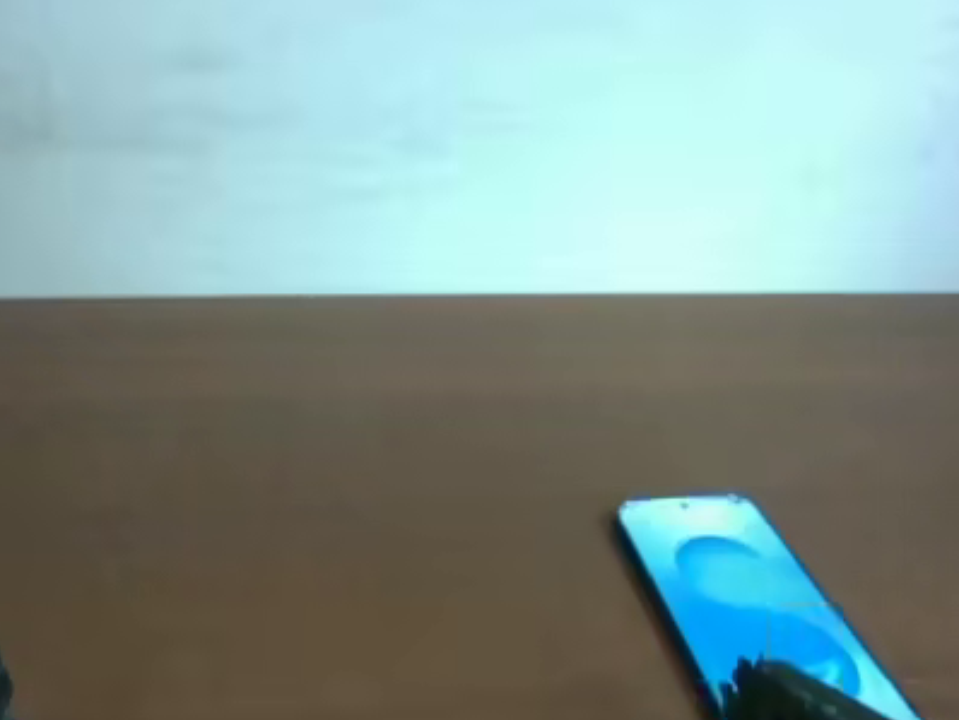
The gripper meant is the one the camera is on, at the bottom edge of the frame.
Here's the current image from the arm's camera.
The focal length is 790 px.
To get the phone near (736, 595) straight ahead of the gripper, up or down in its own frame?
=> down
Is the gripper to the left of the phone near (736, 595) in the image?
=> yes
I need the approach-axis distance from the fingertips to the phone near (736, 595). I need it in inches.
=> 8.1
